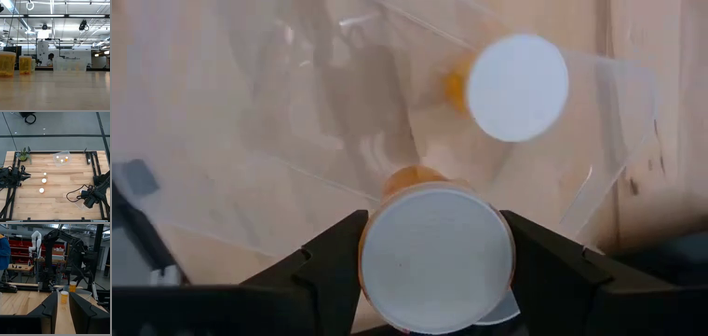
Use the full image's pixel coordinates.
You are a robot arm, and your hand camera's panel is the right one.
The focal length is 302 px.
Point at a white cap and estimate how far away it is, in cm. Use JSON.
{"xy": [436, 256], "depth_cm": 8.7}
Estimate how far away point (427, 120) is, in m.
0.201
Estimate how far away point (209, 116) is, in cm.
19.2
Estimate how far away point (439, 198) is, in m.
0.085
